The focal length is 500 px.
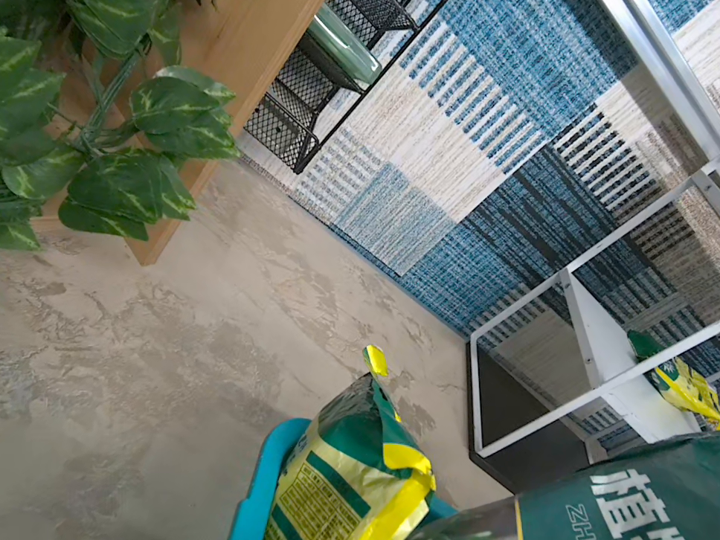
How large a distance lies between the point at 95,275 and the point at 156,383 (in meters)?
0.092

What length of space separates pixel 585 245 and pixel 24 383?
2.131 feet

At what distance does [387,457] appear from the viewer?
21.2 cm

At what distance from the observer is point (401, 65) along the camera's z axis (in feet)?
1.905

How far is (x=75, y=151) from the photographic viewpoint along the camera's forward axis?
9.77 inches

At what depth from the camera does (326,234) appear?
657 millimetres

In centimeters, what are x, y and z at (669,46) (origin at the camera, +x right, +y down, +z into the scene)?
(30.6, -20.3, 51.6)

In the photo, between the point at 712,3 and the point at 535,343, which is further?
the point at 535,343

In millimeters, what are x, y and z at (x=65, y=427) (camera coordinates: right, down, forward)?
(-180, 91, 300)

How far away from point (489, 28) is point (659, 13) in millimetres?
171

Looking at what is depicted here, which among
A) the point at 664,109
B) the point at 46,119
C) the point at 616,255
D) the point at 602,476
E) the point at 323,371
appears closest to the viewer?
the point at 46,119

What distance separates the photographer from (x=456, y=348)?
721mm

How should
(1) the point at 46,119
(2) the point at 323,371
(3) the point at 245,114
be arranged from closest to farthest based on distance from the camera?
1. (1) the point at 46,119
2. (3) the point at 245,114
3. (2) the point at 323,371

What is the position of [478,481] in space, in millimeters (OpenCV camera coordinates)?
(138, 232, 558)

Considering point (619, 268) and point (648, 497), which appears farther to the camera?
point (619, 268)

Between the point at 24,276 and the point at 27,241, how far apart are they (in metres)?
0.080

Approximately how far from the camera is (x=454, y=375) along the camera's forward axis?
0.666m

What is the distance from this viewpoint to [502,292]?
740 mm

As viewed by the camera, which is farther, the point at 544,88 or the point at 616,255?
the point at 616,255

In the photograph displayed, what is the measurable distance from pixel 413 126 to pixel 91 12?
43.9cm

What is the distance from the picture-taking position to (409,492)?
0.210 m

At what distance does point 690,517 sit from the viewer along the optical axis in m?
0.238

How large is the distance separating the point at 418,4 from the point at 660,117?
0.989 ft
